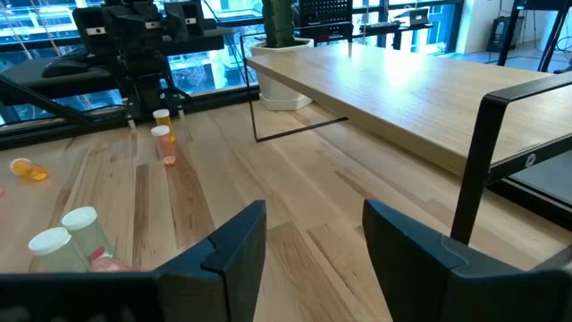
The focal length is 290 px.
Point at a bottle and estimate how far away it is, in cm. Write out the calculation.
Position in the image: (24, 168)
Opposite edges: (11, 163), (47, 175)
Apparent size = √((47 - 11)² + (175 - 163)²) = 38 px
True size ≈ 6.2 cm
Depth = focal length × true size / apparent size = 290 × 6.2 / 38 = 47.3 cm
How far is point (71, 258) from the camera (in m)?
0.249
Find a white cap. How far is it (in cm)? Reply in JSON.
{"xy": [52, 238], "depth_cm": 24.2}
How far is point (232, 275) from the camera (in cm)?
6.4
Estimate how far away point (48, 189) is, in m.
0.428
